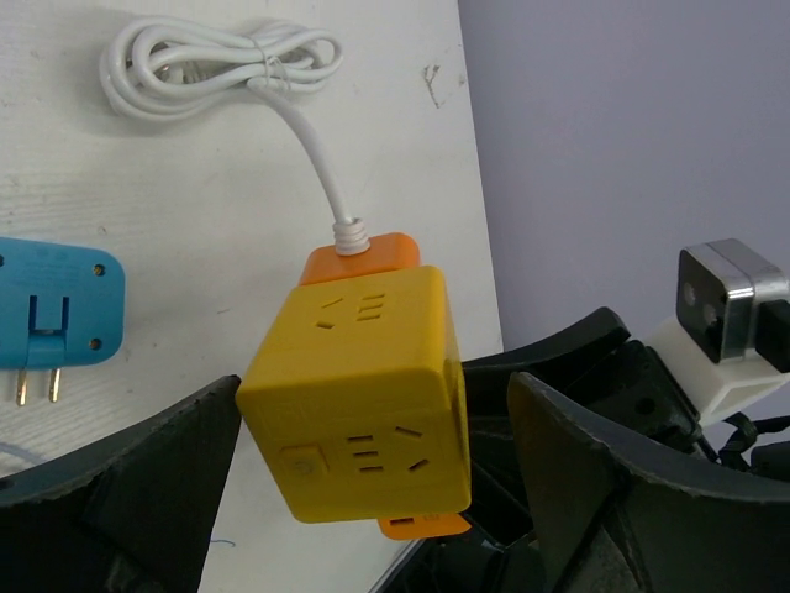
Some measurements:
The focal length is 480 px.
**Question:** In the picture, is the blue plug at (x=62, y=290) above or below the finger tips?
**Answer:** above

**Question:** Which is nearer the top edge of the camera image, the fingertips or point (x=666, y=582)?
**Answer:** the fingertips

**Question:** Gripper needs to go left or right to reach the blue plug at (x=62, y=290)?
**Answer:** left

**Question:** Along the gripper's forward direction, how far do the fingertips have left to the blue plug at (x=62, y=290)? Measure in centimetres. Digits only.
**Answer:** 6.9

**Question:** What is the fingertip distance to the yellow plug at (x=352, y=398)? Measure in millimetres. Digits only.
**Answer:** 23

